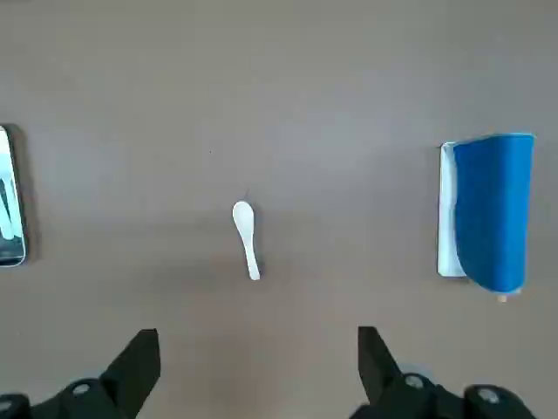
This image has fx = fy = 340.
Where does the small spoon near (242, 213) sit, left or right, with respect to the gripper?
left
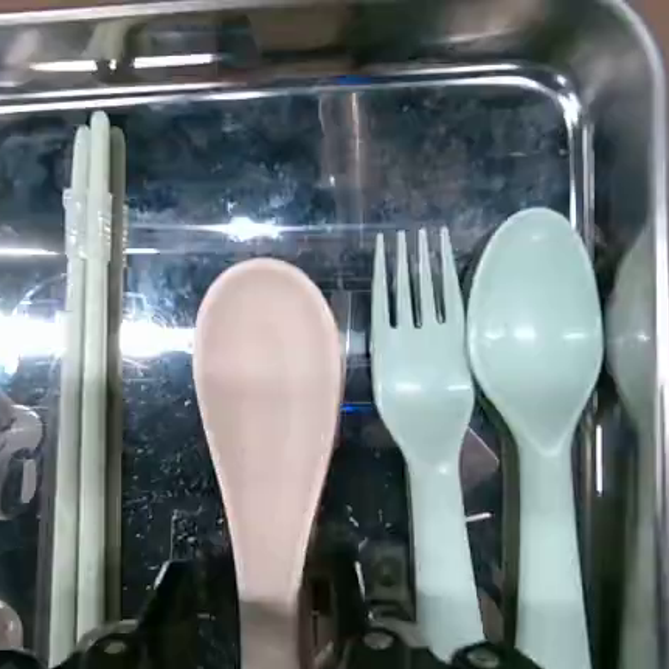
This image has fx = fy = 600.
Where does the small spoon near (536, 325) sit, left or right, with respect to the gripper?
right
